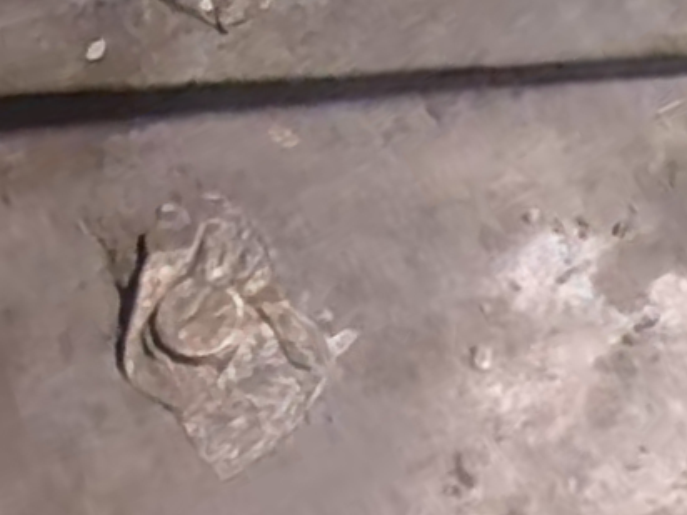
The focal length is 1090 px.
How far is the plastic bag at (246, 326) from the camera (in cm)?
144.3
